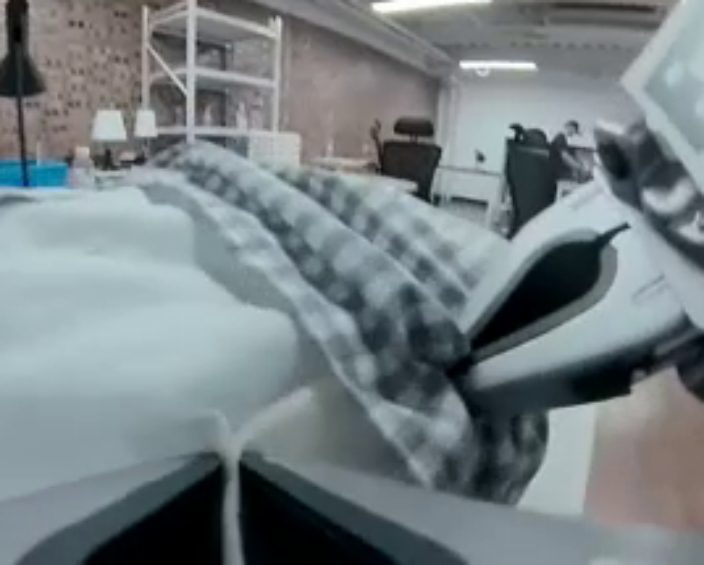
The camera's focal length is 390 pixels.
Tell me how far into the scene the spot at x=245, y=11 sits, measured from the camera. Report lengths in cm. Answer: Around 332.0 centimetres.
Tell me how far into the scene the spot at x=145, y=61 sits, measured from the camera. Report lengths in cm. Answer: Around 250.4 centimetres.
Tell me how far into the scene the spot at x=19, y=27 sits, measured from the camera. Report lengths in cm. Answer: Around 46.6 centimetres.
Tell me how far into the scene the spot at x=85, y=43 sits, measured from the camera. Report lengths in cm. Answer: Around 213.9 centimetres.
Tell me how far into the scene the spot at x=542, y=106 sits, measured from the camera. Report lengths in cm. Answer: Around 558.1 centimetres.
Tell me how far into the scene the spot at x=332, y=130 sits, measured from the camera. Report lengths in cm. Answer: Around 495.0 centimetres.
